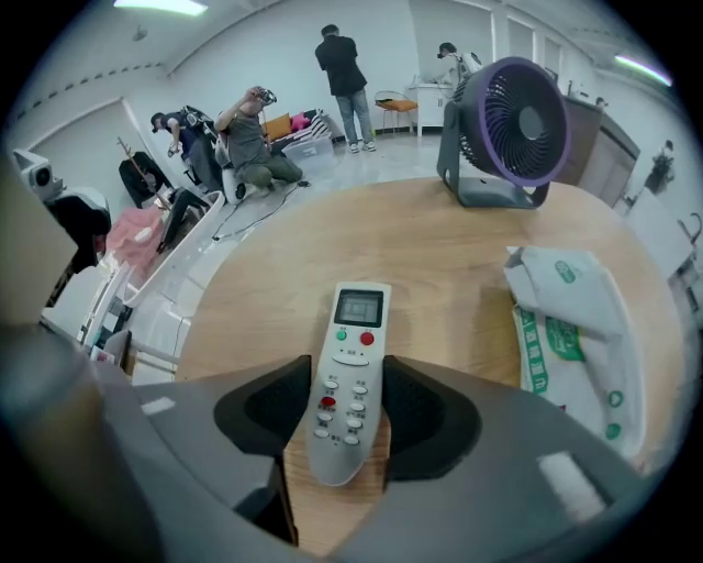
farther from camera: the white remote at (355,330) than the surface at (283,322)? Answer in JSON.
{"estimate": false}

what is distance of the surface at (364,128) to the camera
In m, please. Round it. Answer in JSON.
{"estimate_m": 1.61}

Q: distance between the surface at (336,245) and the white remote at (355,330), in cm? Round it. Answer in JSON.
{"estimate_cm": 11}

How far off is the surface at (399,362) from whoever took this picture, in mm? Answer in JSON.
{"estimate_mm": 86}

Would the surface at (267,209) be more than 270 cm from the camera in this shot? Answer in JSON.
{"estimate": false}

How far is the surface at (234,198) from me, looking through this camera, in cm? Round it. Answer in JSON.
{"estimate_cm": 151}

